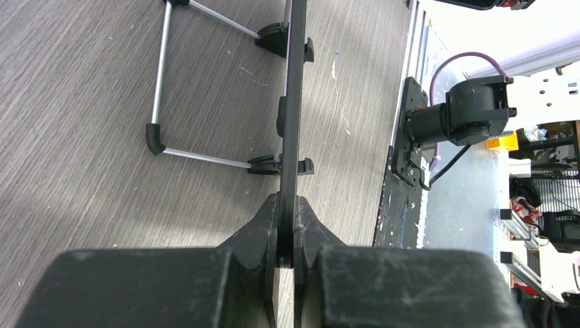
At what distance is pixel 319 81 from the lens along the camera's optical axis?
390 millimetres

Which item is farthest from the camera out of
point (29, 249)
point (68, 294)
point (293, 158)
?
point (29, 249)

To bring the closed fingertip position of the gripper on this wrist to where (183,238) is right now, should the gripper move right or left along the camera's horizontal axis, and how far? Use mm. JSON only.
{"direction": "left", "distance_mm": 88}

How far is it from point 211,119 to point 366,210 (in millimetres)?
252

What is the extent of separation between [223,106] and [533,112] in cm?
39.6

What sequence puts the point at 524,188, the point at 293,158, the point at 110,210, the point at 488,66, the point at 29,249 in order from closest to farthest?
the point at 293,158 → the point at 29,249 → the point at 110,210 → the point at 488,66 → the point at 524,188

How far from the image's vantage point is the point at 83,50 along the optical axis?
0.724ft

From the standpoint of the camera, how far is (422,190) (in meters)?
0.524

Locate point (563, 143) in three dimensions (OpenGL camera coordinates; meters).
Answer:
(2.842, 0.238, -3.031)

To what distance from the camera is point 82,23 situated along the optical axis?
223 millimetres

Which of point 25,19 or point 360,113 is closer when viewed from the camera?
point 25,19

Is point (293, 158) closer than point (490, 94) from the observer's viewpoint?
Yes

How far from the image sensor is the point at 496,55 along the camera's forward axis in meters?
0.689

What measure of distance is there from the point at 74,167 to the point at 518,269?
953 millimetres

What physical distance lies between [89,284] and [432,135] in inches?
20.25

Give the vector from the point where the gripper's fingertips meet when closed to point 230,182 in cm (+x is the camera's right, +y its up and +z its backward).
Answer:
(-5.5, 0.2, -13.7)

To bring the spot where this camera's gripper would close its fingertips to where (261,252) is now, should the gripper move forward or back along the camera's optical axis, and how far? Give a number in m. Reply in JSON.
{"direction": "back", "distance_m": 0.073}

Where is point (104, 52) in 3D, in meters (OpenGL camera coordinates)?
(-0.145, 0.089, -0.230)

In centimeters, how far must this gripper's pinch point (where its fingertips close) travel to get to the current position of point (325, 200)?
22.5

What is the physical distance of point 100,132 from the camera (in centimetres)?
22.1

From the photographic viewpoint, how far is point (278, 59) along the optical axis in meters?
0.347

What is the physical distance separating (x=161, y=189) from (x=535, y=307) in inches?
52.12

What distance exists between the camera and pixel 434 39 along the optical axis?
65.6 cm

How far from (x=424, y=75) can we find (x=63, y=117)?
0.602 meters

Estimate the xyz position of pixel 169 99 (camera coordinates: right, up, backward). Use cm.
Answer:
(-10.6, 5.8, -25.8)

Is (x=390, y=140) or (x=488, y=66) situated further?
(x=488, y=66)

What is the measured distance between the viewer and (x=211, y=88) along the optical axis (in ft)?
0.938
